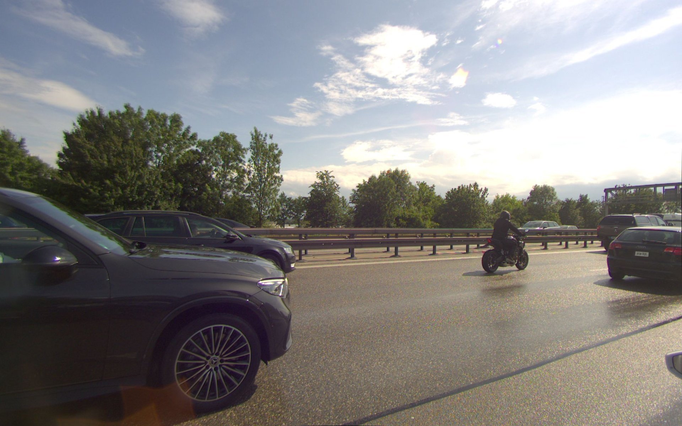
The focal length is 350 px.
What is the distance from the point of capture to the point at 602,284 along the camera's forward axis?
8.14 m

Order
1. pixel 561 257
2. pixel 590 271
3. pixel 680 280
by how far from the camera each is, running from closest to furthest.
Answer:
1. pixel 680 280
2. pixel 590 271
3. pixel 561 257

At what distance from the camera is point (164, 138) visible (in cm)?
3292

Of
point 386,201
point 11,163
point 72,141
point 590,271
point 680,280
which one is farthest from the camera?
point 386,201

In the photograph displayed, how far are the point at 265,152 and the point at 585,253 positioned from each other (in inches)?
1150

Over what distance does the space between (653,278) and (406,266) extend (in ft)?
20.0

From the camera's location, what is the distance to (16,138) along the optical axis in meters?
27.4

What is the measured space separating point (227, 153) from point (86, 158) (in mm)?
11516

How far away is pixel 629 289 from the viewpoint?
7.58 metres

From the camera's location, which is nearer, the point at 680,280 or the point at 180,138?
the point at 680,280

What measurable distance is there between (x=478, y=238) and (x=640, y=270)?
356 centimetres

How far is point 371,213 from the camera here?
43.7 meters

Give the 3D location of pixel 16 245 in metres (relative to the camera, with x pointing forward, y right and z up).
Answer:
(2.26, -2.12, -0.19)

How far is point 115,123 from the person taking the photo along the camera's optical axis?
31268 mm

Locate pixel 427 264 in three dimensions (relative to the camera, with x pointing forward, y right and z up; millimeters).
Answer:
(10494, 2503, -1403)

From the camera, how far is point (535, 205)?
2595 inches

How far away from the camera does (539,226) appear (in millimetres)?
21499

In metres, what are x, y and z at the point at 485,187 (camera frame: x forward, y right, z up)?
(56.10, 22.77, 4.37)

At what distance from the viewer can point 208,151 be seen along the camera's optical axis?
3574cm

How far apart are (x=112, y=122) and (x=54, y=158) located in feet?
21.3

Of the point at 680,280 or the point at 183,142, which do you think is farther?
the point at 183,142

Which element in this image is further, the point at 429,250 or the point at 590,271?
the point at 429,250

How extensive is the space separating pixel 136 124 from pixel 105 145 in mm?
4141
